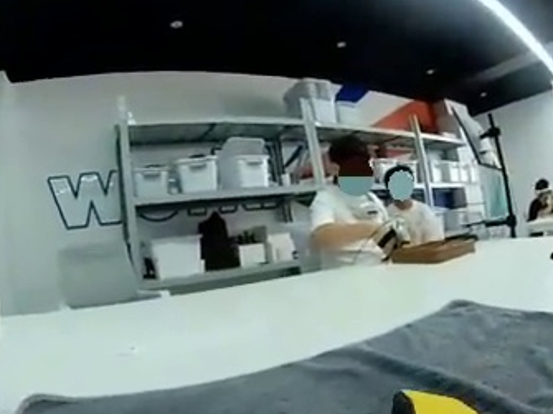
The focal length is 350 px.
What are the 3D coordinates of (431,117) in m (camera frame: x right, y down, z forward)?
(2.416, -1.361, 4.841)

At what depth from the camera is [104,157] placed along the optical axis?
2660 millimetres

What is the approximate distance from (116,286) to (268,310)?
147.2 cm

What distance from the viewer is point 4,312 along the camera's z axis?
6.138ft

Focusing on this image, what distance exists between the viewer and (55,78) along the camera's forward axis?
8.291 feet

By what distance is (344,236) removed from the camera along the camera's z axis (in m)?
1.58

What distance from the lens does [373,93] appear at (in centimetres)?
433.0

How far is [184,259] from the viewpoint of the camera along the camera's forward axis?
2.47 metres

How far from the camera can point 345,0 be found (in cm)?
260.8

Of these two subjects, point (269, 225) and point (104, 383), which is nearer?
point (104, 383)

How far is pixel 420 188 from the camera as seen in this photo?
3508 mm

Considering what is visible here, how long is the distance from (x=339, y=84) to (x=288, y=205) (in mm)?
1735

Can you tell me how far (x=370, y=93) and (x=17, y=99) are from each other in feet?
13.08

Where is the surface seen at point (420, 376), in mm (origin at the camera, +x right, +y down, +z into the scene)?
(168, 174, 328)

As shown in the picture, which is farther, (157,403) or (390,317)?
(390,317)

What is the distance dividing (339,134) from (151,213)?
1870mm

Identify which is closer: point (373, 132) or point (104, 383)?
point (104, 383)

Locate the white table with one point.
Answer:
(197, 329)
